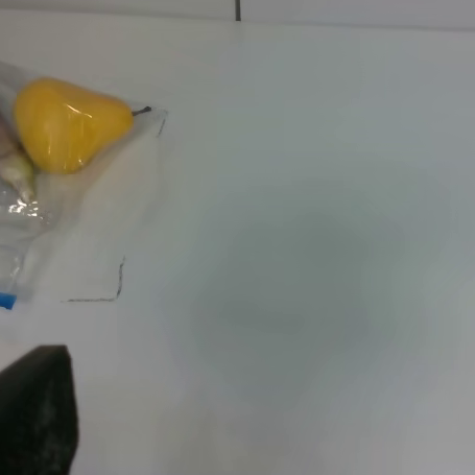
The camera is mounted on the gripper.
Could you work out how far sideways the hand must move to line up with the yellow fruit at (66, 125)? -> Best guess: 16.3 cm left.
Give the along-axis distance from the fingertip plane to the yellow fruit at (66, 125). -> I'd say 40.1 cm.
